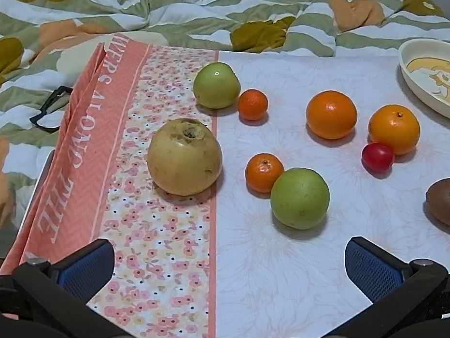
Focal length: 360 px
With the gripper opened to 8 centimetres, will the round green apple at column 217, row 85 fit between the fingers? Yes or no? Yes
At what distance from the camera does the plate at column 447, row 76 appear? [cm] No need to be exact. The camera is 48 centimetres from the plate at column 447, row 76.
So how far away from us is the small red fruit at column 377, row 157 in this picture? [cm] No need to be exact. The depth is 35 centimetres.
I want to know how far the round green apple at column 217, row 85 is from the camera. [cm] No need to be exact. Approximately 41 centimetres.
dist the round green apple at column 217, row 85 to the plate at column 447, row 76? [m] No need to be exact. Roughly 0.37 metres in a straight line.
